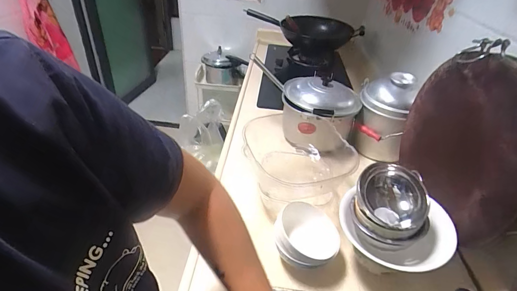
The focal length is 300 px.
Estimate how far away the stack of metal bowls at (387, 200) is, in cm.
53.8
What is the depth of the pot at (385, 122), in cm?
92.4
